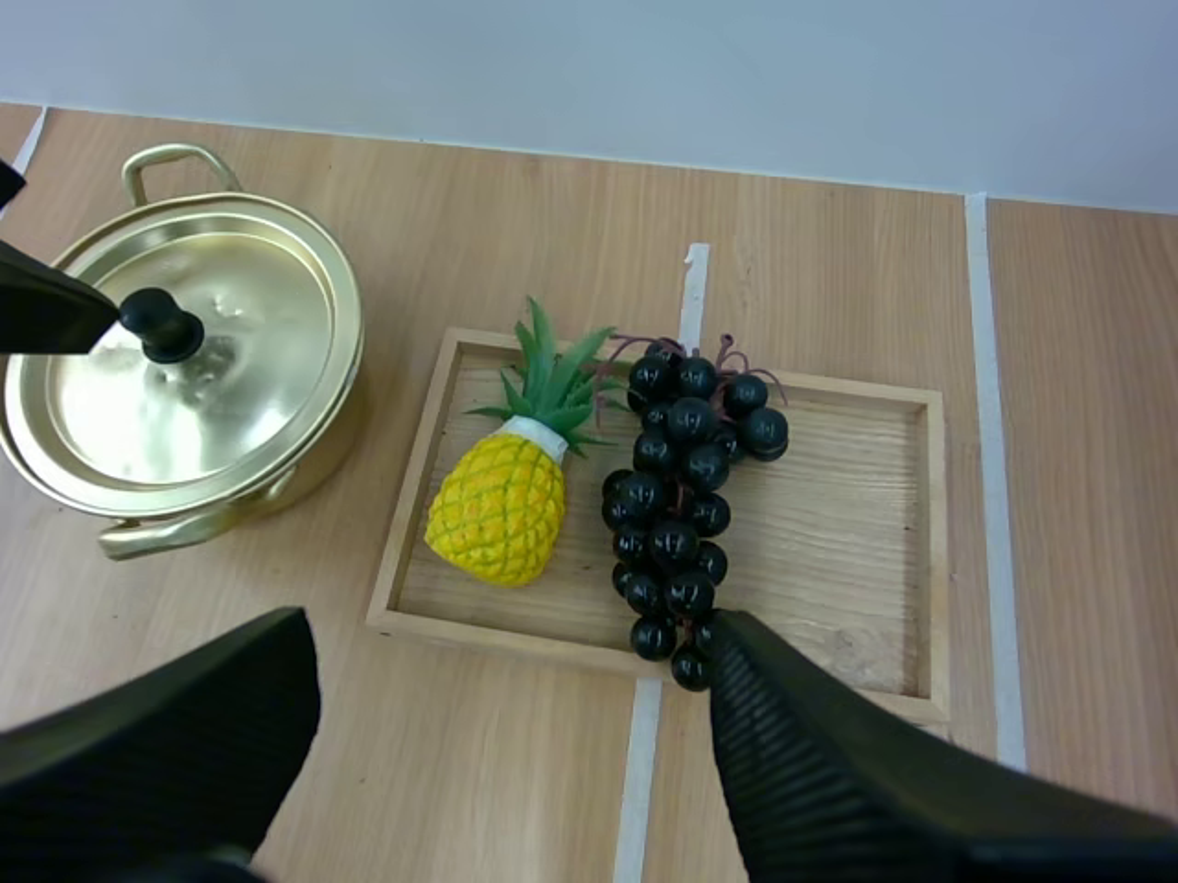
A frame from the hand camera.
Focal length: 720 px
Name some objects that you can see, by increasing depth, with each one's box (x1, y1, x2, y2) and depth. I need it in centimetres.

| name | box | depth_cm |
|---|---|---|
| yellow toy pineapple | [425, 300, 613, 587] | 30.0 |
| black grape bunch | [602, 335, 788, 692] | 31.1 |
| gold metal pot | [0, 143, 364, 559] | 31.4 |
| wooden tray | [368, 329, 948, 725] | 34.9 |

